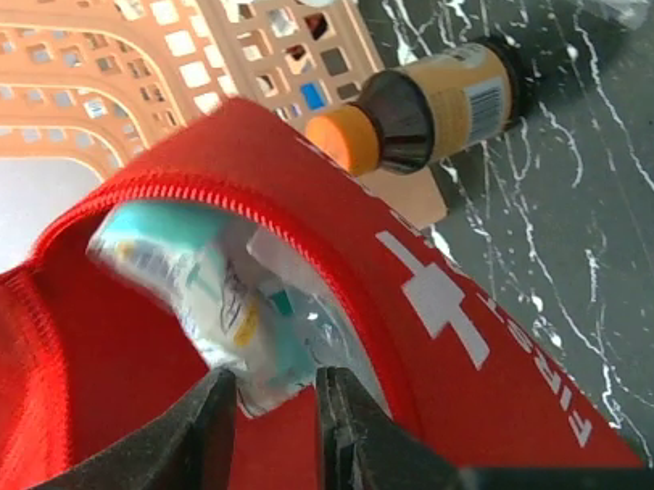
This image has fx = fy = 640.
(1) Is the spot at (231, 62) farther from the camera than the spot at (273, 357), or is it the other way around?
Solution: It would be the spot at (231, 62).
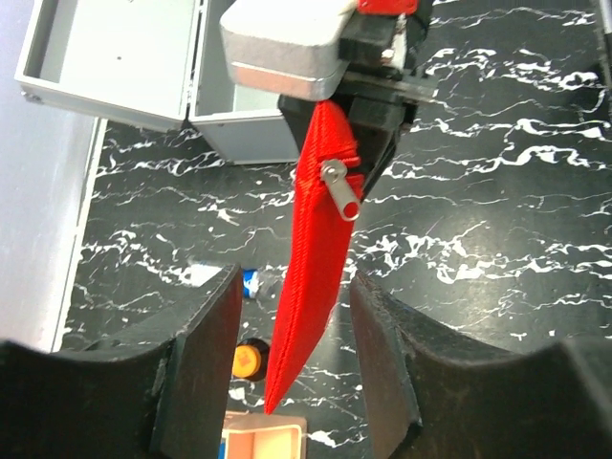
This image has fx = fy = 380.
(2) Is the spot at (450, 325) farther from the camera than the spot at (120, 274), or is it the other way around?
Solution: It would be the spot at (120, 274).
